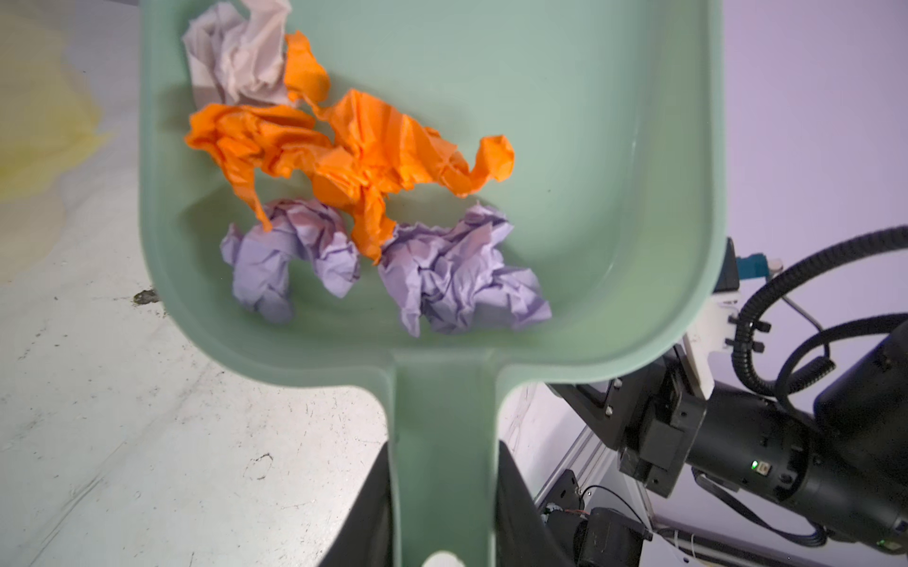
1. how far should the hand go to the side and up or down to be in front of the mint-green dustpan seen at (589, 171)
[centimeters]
4.5 centimeters to the right and 7.2 centimeters up.
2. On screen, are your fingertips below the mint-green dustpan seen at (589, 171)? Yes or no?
Yes.
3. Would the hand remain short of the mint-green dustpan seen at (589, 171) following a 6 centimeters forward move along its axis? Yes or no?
No.
